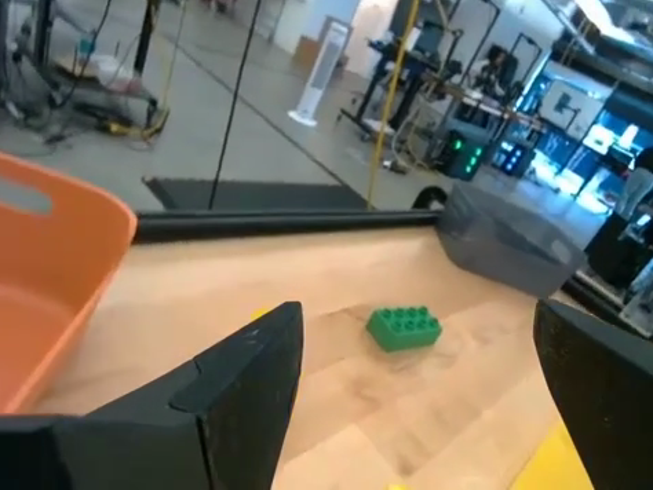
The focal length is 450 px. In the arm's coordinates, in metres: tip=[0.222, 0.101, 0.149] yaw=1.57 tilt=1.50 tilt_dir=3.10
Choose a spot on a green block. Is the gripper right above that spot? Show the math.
Green block: pixel (405, 326)
Where the gripper would land: below the image
Error right in the image ≈ 0.085 m
Error up in the image ≈ 0.225 m
Image right, in the arm's axes = (cos(yaw), sin(yaw)) = (cos(1.57), sin(1.57)) = (0.001, 1.000)
Image up, in the arm's axes = (-sin(yaw), cos(yaw)) = (-1.000, 0.001)
Move = error right × image right + error up × image up = 0.085 × (0.001, 1.000) + 0.225 × (-1.000, 0.001) = (-0.225, 0.085) m
Target = tip + move = (0.222, 0.101) + (-0.225, 0.085) = (-0.003, 0.186) m
Length of the move = √((-0.225)² + 0.085²) = 0.241 m
Lined up (within 0.02 m)? 0.241 ≥ 0.02, so no
